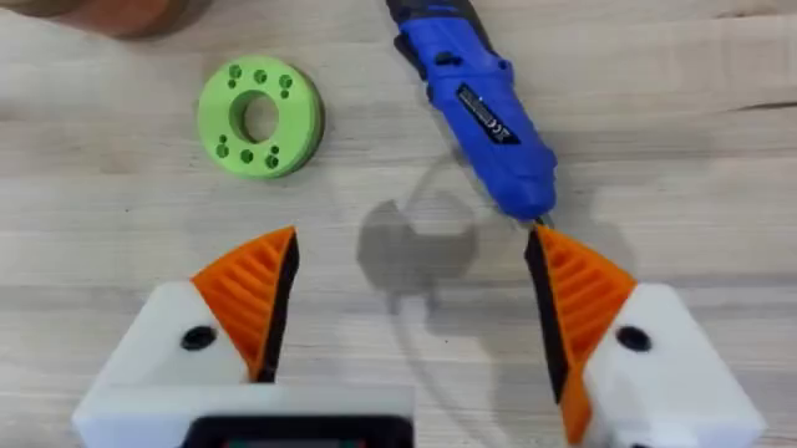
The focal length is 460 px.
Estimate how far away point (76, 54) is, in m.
0.364
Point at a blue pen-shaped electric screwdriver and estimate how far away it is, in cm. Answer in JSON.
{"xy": [441, 41], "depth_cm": 26.6}
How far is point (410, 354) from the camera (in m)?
0.344
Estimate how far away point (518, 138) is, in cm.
25.4
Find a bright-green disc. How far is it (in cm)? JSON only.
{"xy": [255, 76], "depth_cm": 32.7}
